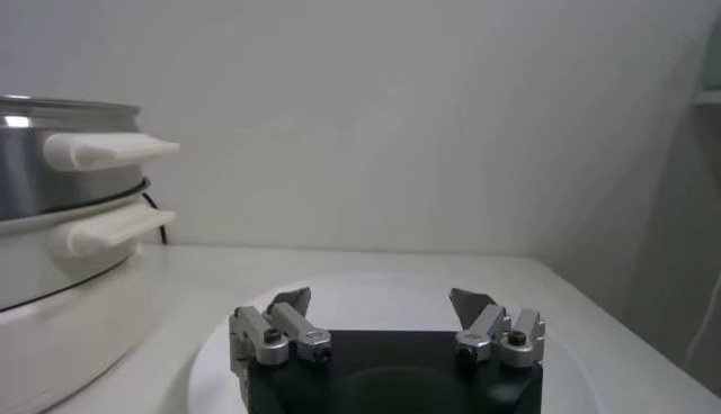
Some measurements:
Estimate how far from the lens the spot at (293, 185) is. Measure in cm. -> 60.4 centimeters.
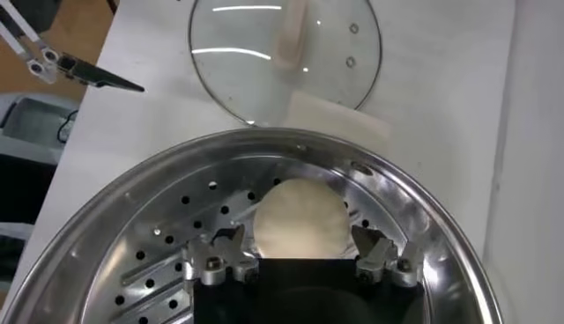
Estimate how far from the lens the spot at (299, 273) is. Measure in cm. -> 15.0 centimeters.
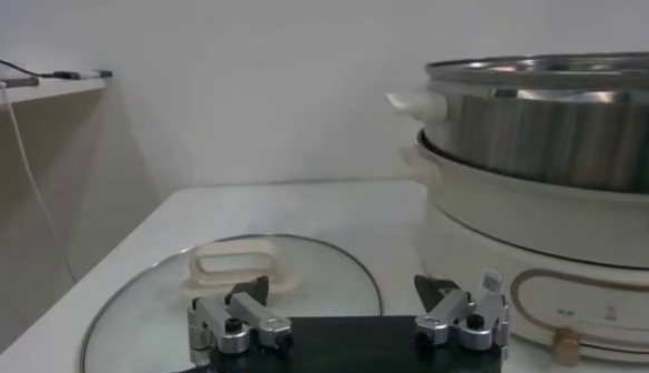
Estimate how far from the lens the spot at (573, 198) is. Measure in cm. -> 24.3 centimeters.
